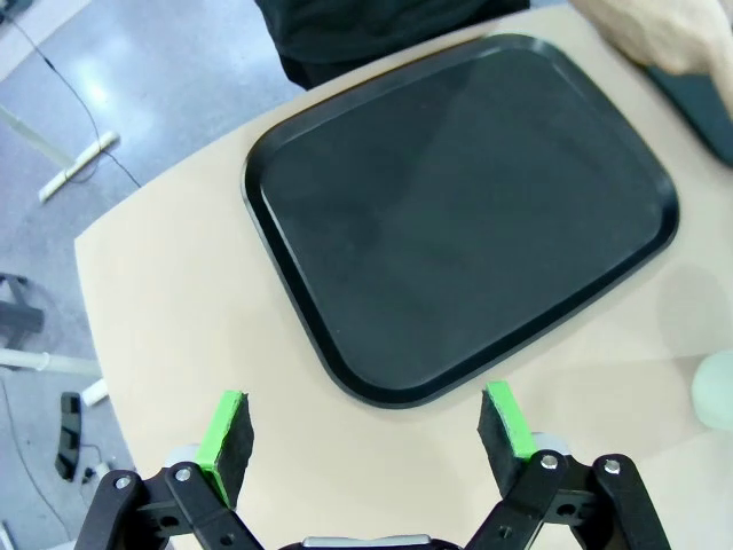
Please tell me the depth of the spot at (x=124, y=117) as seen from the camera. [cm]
Approx. 148.8 centimeters
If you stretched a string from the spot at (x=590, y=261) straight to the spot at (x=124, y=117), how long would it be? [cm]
Approx. 184.8 centimeters
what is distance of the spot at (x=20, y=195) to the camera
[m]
Approx. 1.499 meters
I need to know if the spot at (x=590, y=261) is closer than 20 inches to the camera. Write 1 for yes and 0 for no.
1
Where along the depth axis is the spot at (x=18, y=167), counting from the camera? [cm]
Approx. 155.0 centimeters
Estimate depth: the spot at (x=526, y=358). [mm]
Approx. 291 millimeters
